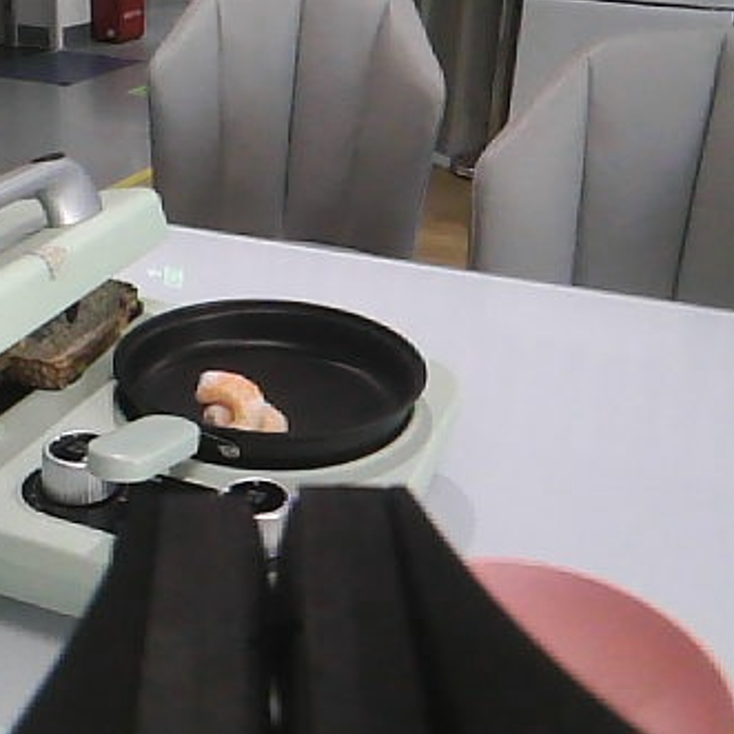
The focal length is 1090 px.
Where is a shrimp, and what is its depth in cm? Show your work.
Location: (236, 404)
Edges: (195, 396), (272, 405)
Span in pixels = √((272 - 195)² + (405 - 396)²) = 78 px
True span ≈ 3.8 cm
Depth = focal length · true span / span in pixels = 1090 · 3.8 / 78 = 53.1 cm
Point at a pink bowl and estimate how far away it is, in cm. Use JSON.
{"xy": [619, 644], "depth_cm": 44.2}
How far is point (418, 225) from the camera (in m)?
1.783
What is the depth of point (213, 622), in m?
0.087
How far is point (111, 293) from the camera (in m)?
0.664
